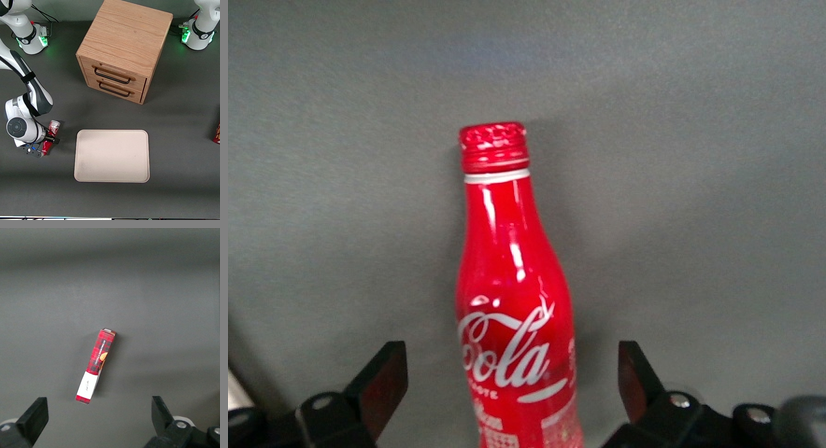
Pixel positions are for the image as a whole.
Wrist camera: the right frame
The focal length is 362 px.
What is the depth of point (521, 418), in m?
0.14
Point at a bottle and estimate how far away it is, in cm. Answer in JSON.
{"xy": [509, 280], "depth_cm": 13.3}
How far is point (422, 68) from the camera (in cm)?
15.7
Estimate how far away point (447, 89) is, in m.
0.16
